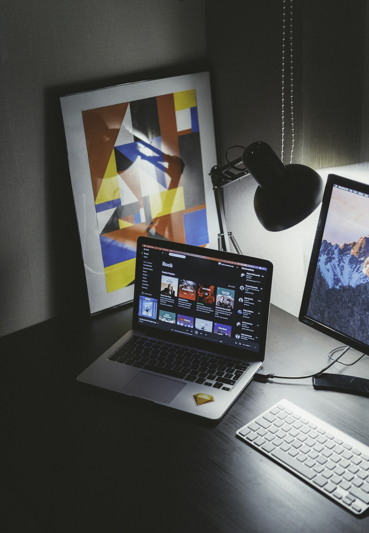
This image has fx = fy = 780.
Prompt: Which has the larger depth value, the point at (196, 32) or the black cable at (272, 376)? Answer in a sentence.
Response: The point at (196, 32) is the more distant one.

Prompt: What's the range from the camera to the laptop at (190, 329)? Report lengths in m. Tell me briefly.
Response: Maybe 1.60 metres.

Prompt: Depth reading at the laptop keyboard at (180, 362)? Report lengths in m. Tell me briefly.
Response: Around 1.55 metres.

